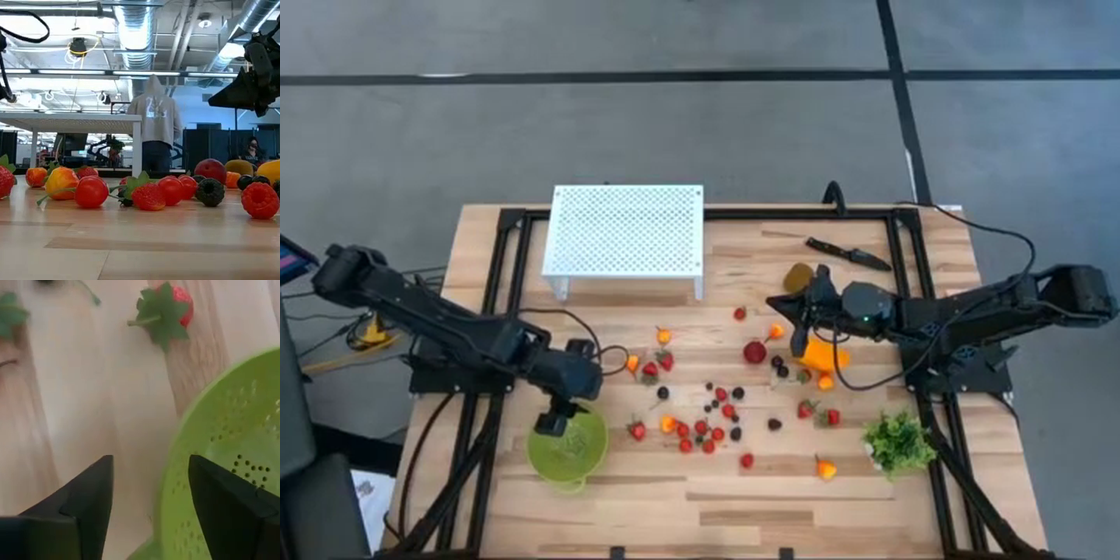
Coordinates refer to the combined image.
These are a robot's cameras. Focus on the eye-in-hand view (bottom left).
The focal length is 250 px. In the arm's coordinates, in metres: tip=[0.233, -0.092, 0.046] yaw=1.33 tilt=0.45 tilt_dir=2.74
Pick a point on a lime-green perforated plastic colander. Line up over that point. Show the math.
Lime-green perforated plastic colander: pixel (270, 436)
Spot straight below the gripper: (141, 460)
Offset right in the picture ~ 0.084 m
Offset up in the picture ~ 0.015 m
Picture right, in the arm's axes = (cos(yaw), sin(yaw)) = (cos(1.33), sin(1.33)) = (0.238, 0.971)
Picture up, in the arm's axes = (-sin(yaw), cos(yaw)) = (-0.971, 0.238)
Move = offset right * picture right + offset up * picture up = 0.084 * (0.238, 0.971) + 0.015 * (-0.971, 0.238) = (0.005, 0.085) m
New position = tip + move = (0.233, -0.092) + (0.005, 0.085) = (0.238, -0.007) m
Distance to move = sqrt(0.005**2 + 0.085**2) = 0.085 m
Lined up before the move (within 0.02 m)? 0.085 >= 0.02, so no
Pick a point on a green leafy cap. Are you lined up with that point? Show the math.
Green leafy cap: pixel (165, 308)
Spot straight below the gripper: (141, 460)
Offset right in the picture ~ 0.011 m
Offset up in the picture ~ 0.089 m
Picture right, in the arm's axes = (cos(yaw), sin(yaw)) = (cos(1.33), sin(1.33)) = (0.238, 0.971)
Picture up, in the arm's axes = (-sin(yaw), cos(yaw)) = (-0.971, 0.238)
Move = offset right * picture right + offset up * picture up = 0.011 * (0.238, 0.971) + 0.089 * (-0.971, 0.238) = (-0.084, 0.032) m
New position = tip + move = (0.233, -0.092) + (-0.084, 0.032) = (0.149, -0.060) m
Distance to move = sqrt((-0.084)**2 + 0.032**2) = 0.090 m
Lined up (within 0.02 m)? 0.090 >= 0.02, so no
